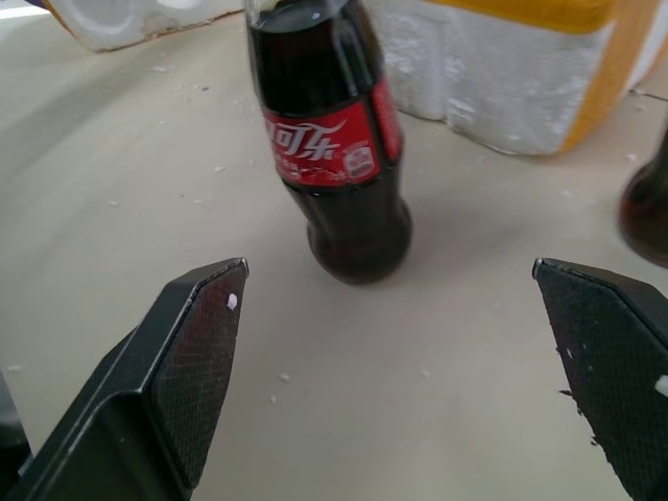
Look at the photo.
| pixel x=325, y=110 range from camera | 0.150 metres. |
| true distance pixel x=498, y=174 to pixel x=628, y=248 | 0.081 metres. |
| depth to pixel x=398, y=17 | 0.224 metres. |
